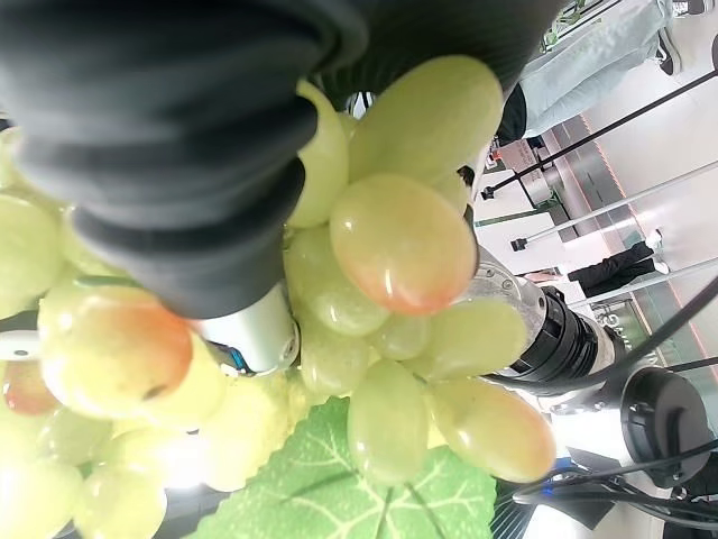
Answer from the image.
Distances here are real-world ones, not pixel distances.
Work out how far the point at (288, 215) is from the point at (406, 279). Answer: 0.025 m
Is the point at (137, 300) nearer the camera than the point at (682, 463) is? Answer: yep
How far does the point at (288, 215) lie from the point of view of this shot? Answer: 0.062 m
